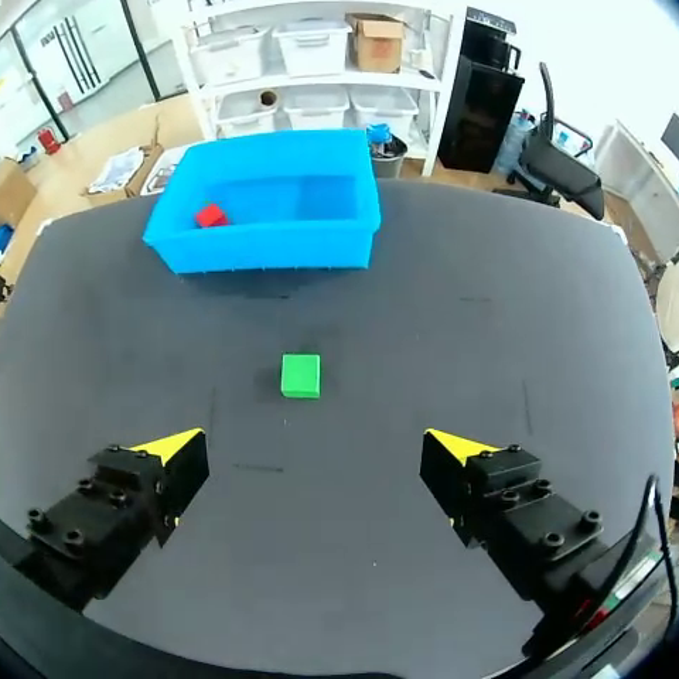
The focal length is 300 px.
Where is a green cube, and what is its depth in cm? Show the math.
Location: (302, 368)
Endpoints: (301, 355), (301, 398)
Span in pixels = 398 - 355 = 43 px
True span: about 3.3 cm
Depth = focal length * true span / span in pixels = 300 * 3.3 / 43 = 23.0 cm
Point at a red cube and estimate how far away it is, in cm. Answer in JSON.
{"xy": [210, 218], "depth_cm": 29.7}
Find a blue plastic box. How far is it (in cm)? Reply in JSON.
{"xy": [294, 191], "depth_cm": 34.5}
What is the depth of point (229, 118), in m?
1.114
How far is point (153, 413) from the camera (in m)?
0.243
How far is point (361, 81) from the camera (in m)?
0.909
